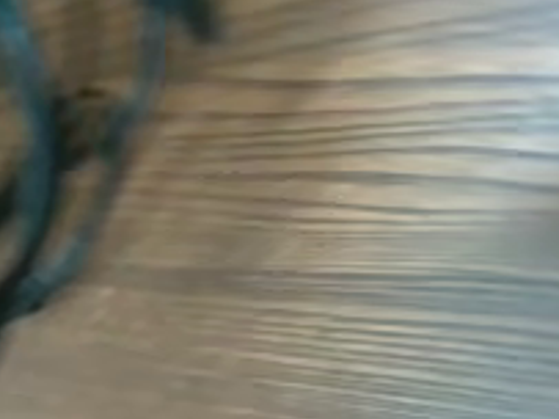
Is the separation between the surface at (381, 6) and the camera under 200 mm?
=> No.
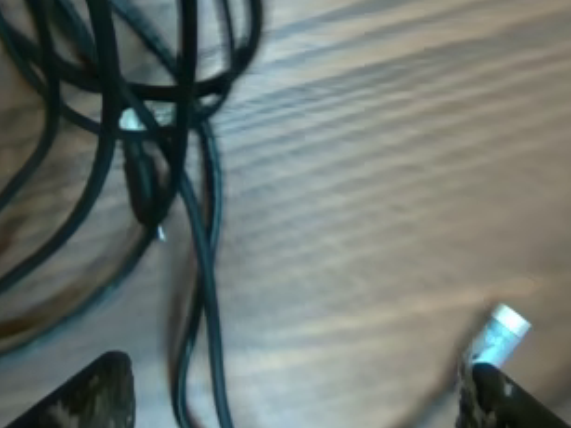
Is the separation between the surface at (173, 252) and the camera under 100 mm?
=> No.
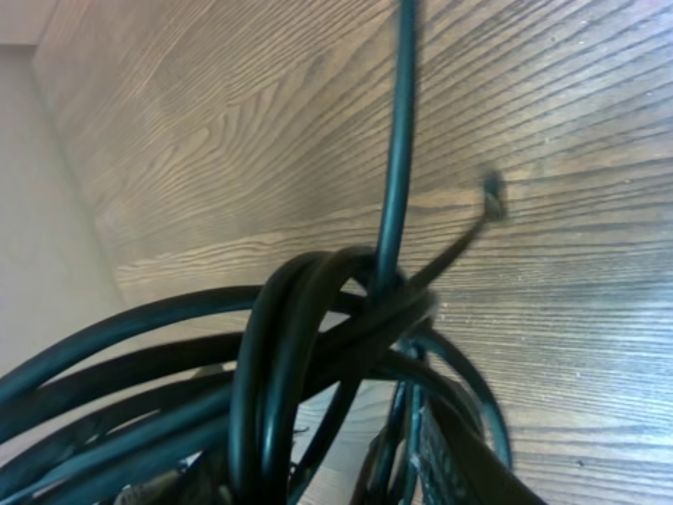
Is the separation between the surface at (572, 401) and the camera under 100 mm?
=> No.
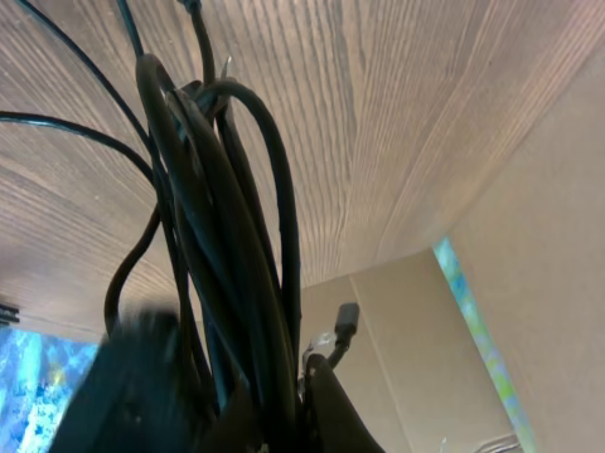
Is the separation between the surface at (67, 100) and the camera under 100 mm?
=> No.
